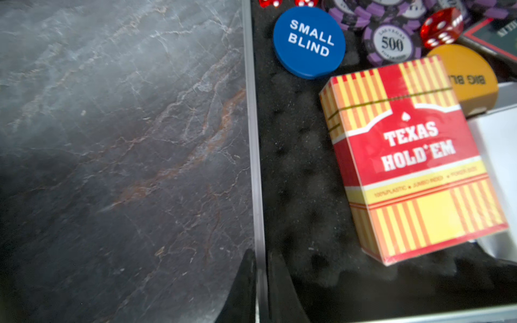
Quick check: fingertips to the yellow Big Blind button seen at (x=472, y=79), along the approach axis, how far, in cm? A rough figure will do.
6
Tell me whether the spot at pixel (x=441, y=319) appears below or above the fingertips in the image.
below
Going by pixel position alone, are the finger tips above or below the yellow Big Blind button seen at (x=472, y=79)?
below
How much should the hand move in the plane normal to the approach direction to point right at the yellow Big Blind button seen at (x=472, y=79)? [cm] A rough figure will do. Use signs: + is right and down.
13, -8
